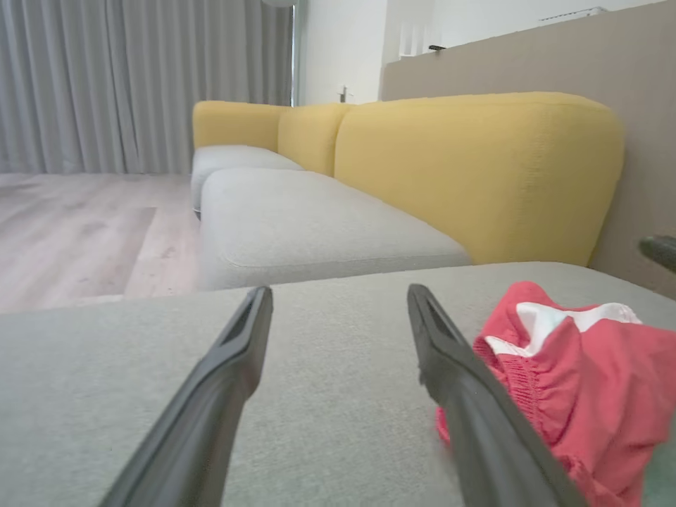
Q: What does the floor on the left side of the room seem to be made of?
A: It seems to be made of light wood or wood-look planks.
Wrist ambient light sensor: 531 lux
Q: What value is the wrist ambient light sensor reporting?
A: 531 lux
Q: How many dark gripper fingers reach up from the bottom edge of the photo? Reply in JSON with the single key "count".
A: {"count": 2}
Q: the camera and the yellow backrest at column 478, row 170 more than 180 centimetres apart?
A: No.
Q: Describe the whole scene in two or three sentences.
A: A long sofa with grey seats and yellow backs stretches away through a bright room with grey curtains at the far end. A crumpled red and white piece of fabric lies on the near grey surface at the right. The dark fingers of a gripper are open in the foreground.
